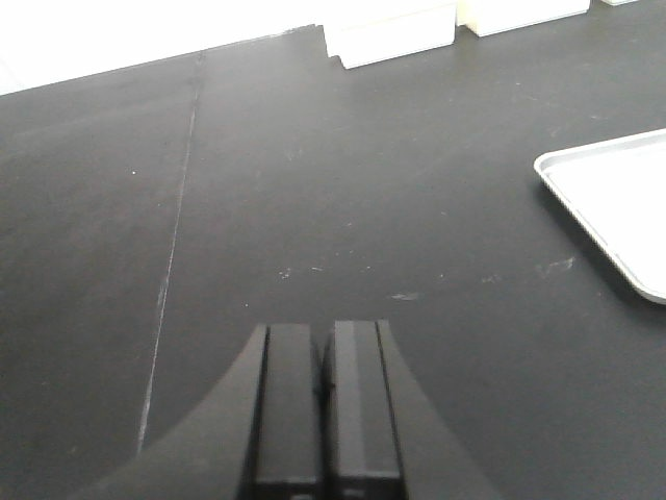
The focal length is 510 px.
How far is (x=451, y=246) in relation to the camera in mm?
324

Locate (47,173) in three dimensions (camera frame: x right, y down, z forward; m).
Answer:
(-0.278, -0.056, 0.516)

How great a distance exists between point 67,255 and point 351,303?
0.768 feet

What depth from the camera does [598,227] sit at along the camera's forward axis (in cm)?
30.8

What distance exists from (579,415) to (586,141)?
0.236 meters

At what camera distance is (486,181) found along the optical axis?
37.0 cm

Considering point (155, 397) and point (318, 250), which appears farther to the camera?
point (318, 250)

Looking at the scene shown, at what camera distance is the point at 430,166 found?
39.9 centimetres

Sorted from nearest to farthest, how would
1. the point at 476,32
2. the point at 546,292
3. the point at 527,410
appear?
1. the point at 527,410
2. the point at 546,292
3. the point at 476,32

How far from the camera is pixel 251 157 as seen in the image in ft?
1.522

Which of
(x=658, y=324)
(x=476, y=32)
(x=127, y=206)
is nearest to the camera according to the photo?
(x=658, y=324)

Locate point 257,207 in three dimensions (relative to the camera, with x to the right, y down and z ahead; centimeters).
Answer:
(-5.1, -1.7, 39.8)

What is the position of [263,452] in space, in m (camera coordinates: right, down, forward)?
(-0.009, 0.034, 0.077)

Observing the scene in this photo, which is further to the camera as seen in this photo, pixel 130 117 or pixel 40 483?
pixel 130 117

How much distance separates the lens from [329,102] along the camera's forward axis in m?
0.528

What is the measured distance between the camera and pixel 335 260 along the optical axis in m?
0.333

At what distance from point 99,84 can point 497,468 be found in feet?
2.278

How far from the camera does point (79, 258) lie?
0.387m

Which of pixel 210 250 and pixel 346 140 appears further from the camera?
pixel 346 140

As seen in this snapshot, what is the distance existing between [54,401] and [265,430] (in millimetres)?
253

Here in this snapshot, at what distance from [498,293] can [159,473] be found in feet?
0.825

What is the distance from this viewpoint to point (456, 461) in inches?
2.82

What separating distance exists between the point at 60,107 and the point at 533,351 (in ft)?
2.113
